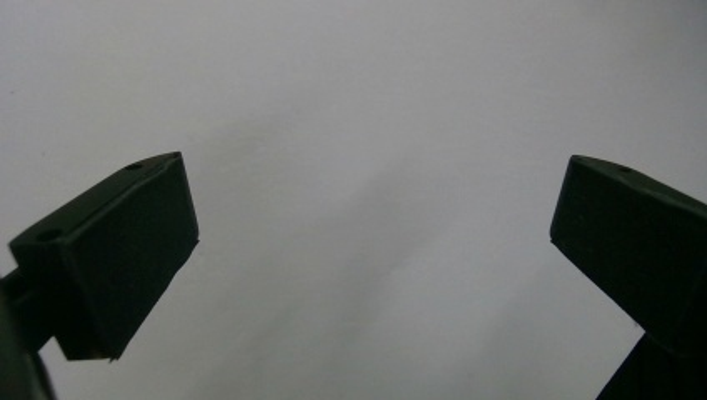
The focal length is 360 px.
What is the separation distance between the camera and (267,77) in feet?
0.73

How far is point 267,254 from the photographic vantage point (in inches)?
6.98

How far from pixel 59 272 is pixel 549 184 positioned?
0.22 m

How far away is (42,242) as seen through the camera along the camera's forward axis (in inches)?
2.12

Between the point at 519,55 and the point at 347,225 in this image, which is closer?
the point at 347,225

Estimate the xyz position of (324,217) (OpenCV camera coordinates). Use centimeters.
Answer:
(-1.5, 0.9, 18.8)

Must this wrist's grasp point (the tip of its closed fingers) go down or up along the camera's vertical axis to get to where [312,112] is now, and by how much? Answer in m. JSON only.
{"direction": "up", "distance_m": 0.048}

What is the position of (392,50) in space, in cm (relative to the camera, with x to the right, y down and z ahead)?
(2.6, -10.0, 24.1)

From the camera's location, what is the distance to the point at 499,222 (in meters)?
0.20

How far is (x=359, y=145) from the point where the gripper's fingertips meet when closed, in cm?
10.3

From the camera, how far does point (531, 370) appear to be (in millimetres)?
164

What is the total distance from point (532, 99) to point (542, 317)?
0.14m

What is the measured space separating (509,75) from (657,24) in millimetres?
142

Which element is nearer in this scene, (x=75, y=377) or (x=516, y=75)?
(x=75, y=377)

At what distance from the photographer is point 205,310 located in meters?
0.16

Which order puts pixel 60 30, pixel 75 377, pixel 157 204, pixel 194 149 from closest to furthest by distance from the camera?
pixel 157 204 < pixel 75 377 < pixel 194 149 < pixel 60 30

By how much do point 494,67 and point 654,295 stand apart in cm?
21.2

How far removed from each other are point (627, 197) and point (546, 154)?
16.3 cm

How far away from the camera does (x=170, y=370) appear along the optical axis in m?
0.15

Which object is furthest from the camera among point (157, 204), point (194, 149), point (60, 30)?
point (60, 30)

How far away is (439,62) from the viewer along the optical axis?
0.24 meters

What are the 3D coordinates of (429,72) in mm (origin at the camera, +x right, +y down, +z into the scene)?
(49, -84, 236)

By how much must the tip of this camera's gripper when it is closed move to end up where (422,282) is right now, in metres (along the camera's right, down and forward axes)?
(0.029, 0.045, 0.070)

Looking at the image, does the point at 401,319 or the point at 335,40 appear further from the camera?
the point at 335,40

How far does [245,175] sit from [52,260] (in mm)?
143

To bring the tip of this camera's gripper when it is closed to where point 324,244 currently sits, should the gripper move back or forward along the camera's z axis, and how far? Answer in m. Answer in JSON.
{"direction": "forward", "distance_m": 0.074}

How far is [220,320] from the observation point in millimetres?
163
